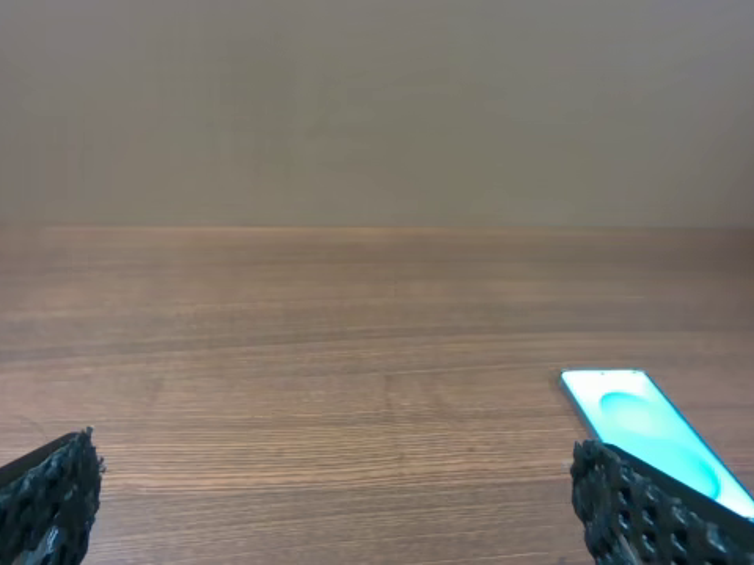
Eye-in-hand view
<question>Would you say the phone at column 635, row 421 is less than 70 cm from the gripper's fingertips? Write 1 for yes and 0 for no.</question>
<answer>1</answer>
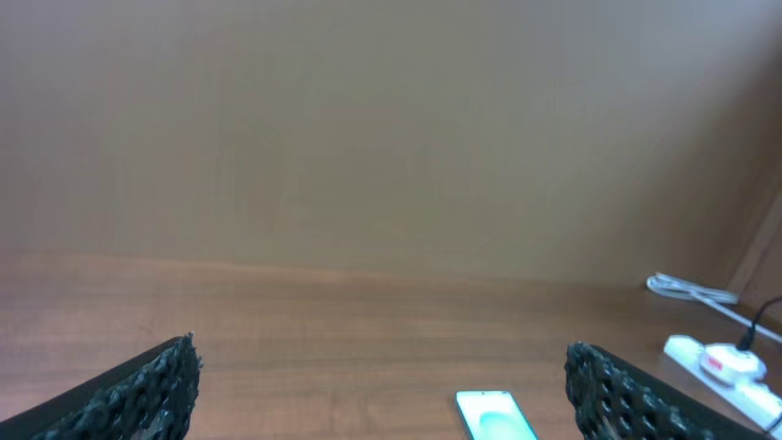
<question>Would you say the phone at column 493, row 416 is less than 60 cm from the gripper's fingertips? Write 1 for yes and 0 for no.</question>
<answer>1</answer>
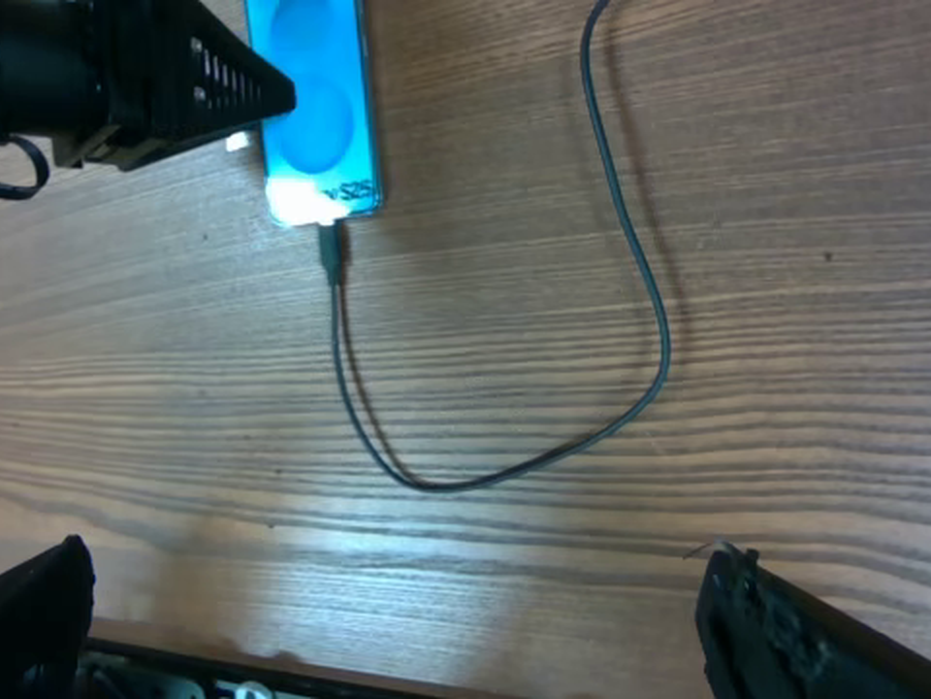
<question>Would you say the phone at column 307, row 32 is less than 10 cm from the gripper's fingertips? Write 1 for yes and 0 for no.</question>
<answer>0</answer>
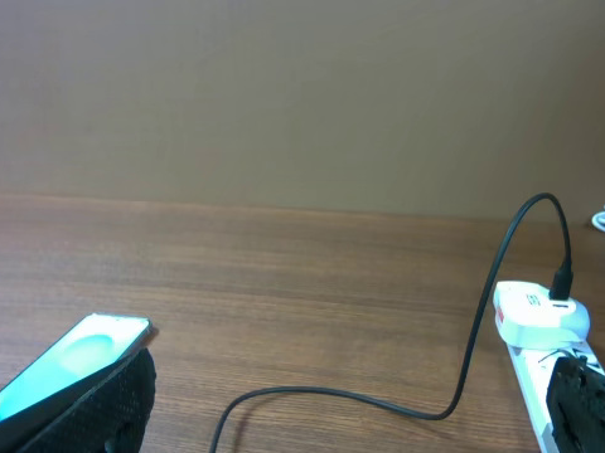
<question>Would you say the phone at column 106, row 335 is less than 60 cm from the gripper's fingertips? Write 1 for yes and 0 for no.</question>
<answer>1</answer>
